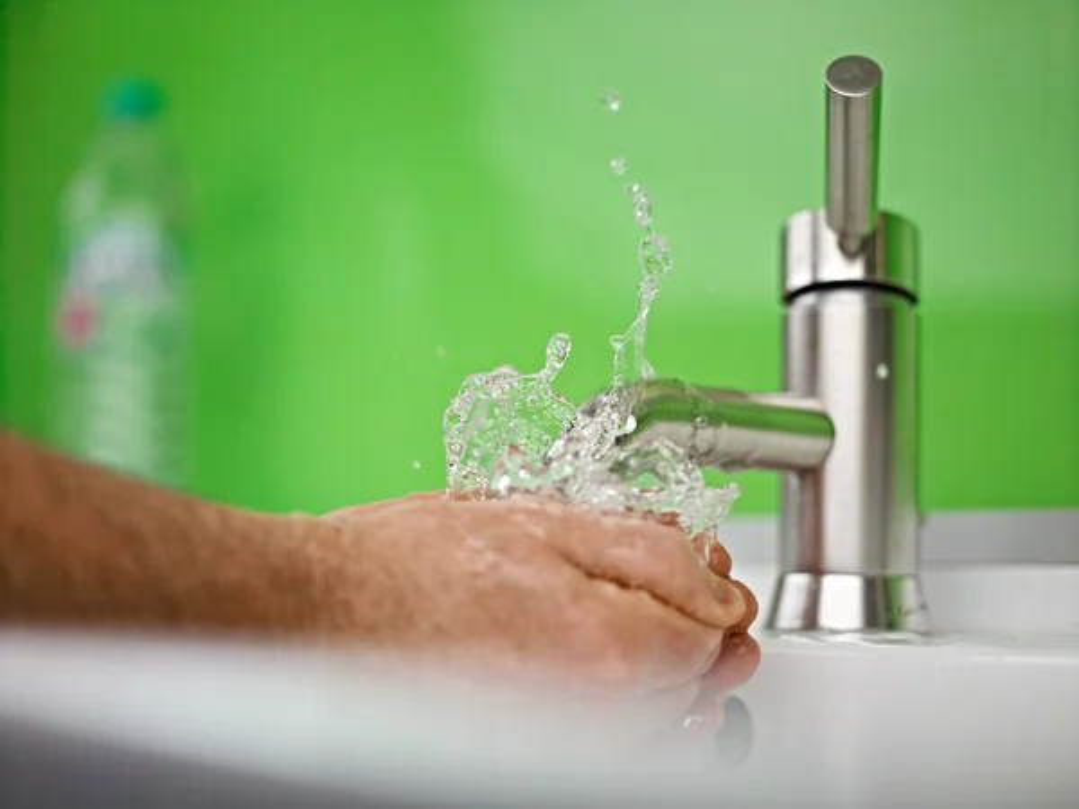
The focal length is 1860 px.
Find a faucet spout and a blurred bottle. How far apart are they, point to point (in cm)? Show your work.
Faucet spout: at (731, 426), depth ≈ 59.4 cm
Blurred bottle: at (126, 301), depth ≈ 100.6 cm
Difference across the image ≈ 29.2 cm
Depth difference = 100.6 − 59.4 = 41.2 cm
Total distance = √(difference across the image² + depth difference²) = √(29.2² + 41.2²) = 50.5 cm
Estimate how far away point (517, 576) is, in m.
0.419
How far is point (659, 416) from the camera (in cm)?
57.1
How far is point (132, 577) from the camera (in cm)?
35.4
